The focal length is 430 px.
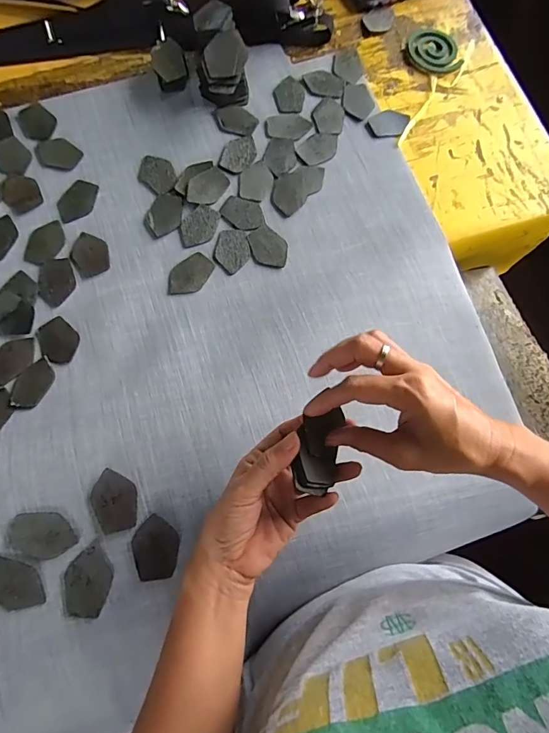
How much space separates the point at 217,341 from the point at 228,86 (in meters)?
0.306

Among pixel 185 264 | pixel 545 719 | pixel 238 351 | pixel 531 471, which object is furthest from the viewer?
pixel 185 264

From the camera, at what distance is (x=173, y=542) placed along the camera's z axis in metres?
0.376

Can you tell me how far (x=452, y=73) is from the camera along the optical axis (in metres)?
0.570

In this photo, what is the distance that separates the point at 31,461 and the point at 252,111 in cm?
47.6

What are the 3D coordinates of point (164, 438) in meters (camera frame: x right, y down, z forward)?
(-0.102, 0.067, 0.397)

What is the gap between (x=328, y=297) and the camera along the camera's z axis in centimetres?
46.3

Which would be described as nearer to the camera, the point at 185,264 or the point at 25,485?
the point at 25,485

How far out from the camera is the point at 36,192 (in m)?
0.507

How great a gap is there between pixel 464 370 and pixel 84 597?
0.428m

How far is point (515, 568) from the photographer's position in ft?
1.646

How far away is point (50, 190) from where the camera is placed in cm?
50.7

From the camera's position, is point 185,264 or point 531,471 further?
point 185,264

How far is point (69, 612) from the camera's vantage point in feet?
1.192

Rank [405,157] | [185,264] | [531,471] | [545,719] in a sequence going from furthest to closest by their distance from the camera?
1. [405,157]
2. [185,264]
3. [531,471]
4. [545,719]

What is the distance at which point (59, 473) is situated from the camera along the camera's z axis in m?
0.382

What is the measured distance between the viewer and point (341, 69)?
1.854 feet

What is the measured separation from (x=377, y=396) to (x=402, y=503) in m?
0.181

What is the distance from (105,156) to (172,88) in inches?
5.05

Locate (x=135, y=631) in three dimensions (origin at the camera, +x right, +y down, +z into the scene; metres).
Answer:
(-0.117, 0.225, 0.363)

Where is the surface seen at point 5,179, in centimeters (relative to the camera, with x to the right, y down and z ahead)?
(-31.8, -22.1, 51.3)

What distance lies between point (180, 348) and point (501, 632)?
1.143 ft

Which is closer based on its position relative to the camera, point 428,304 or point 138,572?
point 138,572
